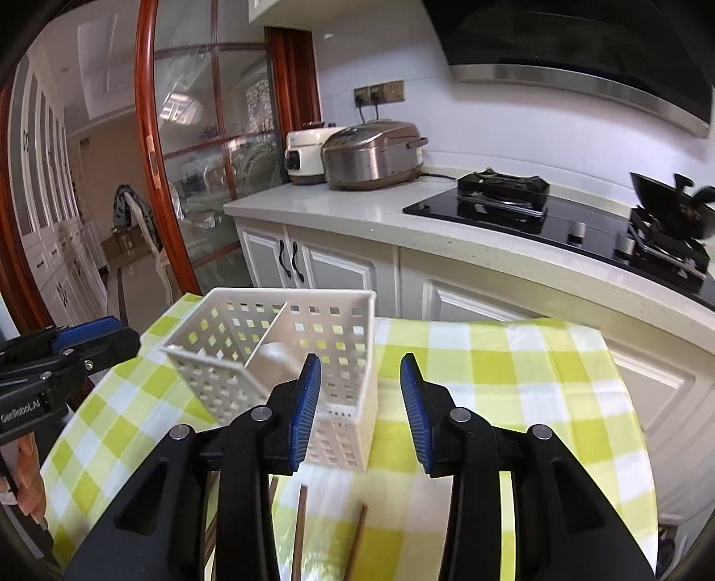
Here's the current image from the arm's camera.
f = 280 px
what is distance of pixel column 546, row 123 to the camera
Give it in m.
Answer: 0.591
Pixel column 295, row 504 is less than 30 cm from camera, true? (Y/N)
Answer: Y
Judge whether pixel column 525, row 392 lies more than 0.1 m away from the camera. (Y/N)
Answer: Y
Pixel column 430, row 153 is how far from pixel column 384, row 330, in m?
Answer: 0.842
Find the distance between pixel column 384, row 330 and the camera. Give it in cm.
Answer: 38.5
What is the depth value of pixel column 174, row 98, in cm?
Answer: 71.2
